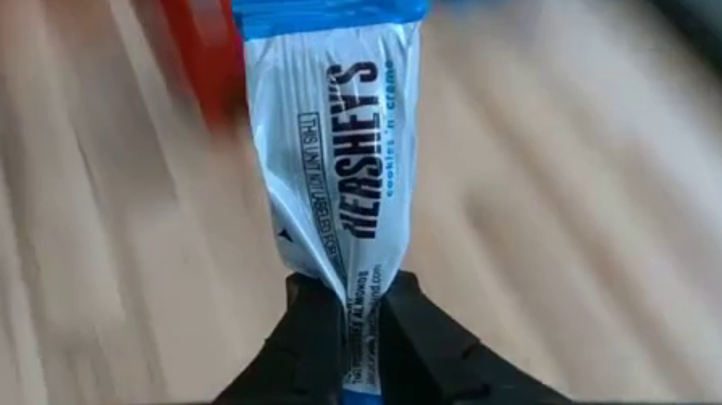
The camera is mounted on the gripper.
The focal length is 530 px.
**Question:** depth from camera for the blue-and-white candy packet @ x=335, y=129
a. 47 centimeters b. 9 centimeters c. 16 centimeters d. 27 centimeters
**Answer:** b

**Question:** Check which of pixel x=112, y=158 and pixel x=614, y=63 is farther from the camera.
a. pixel x=614, y=63 b. pixel x=112, y=158
**Answer:** a

**Question:** How far would I have to move to get from pixel x=113, y=315 to the blue-and-white candy packet @ x=335, y=129 in a straight line?
a. 44 centimeters b. 4 centimeters c. 9 centimeters d. 20 centimeters
**Answer:** d

**Question:** I'd like to know which is nearer the camera: pixel x=540, y=113 or pixel x=373, y=258.
a. pixel x=540, y=113 b. pixel x=373, y=258
**Answer:** b

**Question:** What distance is pixel x=687, y=212 from the camera at?
a. 121 centimeters b. 29 centimeters c. 59 centimeters
**Answer:** b

